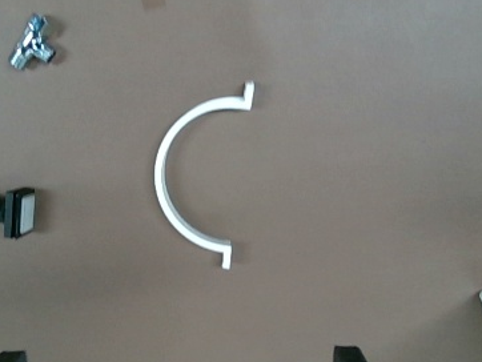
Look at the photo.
Along the viewing direction, how far away is the white curved clip? (Unit: meters) Roughly is fine. approx. 0.53 m
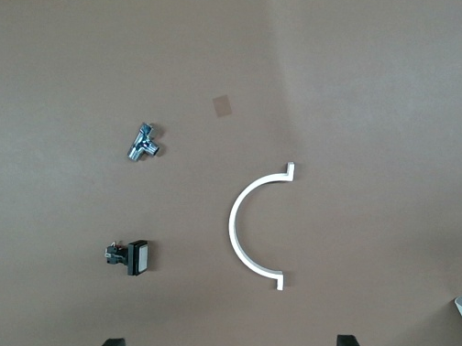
Along the viewing direction, how far away is the white curved clip? (Unit: meters) Roughly is fine. approx. 0.55 m
